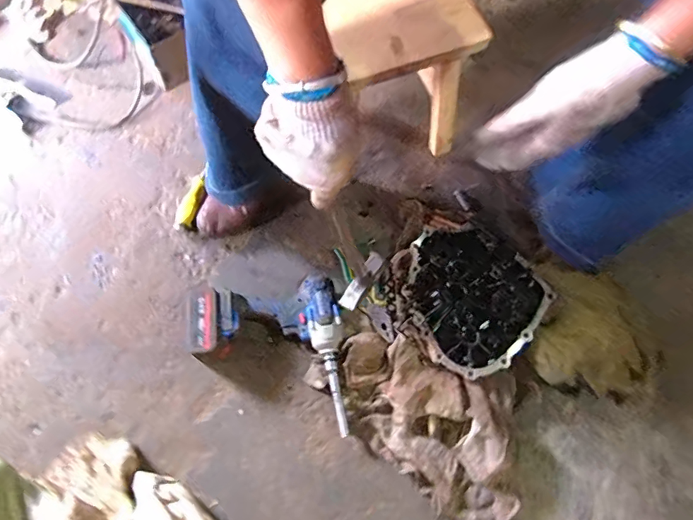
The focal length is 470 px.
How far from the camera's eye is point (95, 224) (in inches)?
33.41

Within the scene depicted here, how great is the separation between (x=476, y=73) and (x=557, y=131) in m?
0.78

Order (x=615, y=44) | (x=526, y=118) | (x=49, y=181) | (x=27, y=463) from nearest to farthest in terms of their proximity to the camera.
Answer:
1. (x=615, y=44)
2. (x=526, y=118)
3. (x=27, y=463)
4. (x=49, y=181)

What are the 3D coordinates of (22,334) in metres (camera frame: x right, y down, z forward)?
(-0.573, 0.132, 0.763)

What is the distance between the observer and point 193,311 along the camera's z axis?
0.74 m

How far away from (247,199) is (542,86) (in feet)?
1.64

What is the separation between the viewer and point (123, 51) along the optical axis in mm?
984

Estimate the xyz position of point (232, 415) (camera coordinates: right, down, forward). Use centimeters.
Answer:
(-19.1, 25.7, 75.5)

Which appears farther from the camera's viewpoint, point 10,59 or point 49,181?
point 10,59

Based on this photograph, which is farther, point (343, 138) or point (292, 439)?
point (292, 439)

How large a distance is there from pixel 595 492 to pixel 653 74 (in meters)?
0.64

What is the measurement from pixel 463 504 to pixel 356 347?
28.8 cm

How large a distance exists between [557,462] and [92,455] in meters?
0.75

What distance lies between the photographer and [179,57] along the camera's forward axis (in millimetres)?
941

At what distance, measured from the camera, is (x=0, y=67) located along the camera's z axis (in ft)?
3.11

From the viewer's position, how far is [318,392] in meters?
0.78

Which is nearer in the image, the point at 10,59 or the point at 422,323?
the point at 422,323

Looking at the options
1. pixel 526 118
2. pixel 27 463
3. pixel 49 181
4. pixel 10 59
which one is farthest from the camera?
pixel 10 59

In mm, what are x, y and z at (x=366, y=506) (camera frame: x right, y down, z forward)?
(28, 378, 719)

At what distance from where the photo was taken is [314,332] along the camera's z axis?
0.76m

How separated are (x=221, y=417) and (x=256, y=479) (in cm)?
11.2

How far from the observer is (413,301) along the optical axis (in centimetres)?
80.9

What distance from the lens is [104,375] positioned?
751 millimetres
